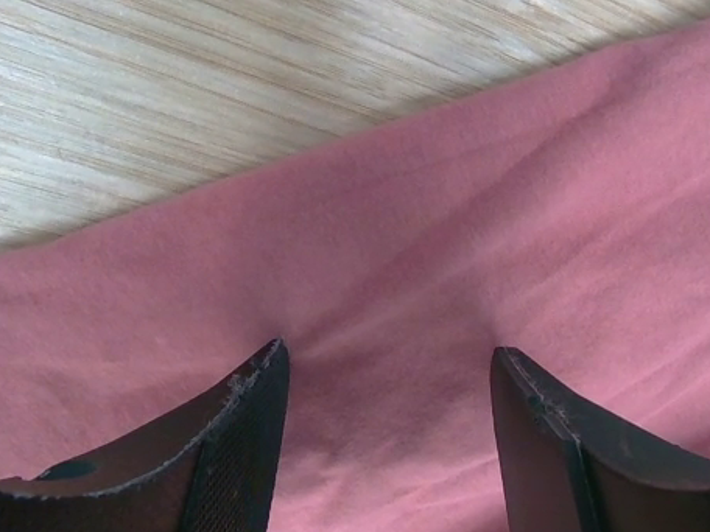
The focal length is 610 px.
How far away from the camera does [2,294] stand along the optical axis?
0.470 ft

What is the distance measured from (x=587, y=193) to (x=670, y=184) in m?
0.023

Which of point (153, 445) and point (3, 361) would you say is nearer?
point (153, 445)

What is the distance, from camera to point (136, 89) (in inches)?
5.18

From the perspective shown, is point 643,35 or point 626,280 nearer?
point 643,35

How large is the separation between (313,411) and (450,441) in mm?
39

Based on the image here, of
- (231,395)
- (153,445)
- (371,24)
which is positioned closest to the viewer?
(153,445)

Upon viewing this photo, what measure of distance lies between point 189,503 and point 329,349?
0.079 m

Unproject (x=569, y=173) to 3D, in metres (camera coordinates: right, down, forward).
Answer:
(0.053, -0.023, 0.147)

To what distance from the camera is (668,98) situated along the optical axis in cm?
14.4

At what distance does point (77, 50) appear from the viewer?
128mm

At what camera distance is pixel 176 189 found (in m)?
0.139

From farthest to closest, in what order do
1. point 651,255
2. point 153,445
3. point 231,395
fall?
point 651,255 → point 231,395 → point 153,445

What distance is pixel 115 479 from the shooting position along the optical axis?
0.072 metres

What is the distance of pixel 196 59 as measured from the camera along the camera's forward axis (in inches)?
5.15

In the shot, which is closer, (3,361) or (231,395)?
(231,395)

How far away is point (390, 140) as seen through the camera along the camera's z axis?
0.140m

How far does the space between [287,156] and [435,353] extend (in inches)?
2.45

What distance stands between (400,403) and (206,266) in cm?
6.1

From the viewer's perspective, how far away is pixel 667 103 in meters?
0.144

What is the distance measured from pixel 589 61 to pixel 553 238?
0.043 meters

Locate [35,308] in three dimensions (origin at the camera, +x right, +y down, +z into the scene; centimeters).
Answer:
(-7.3, 1.0, 14.5)

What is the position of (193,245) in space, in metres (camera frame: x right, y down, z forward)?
(-0.037, -0.005, 0.144)
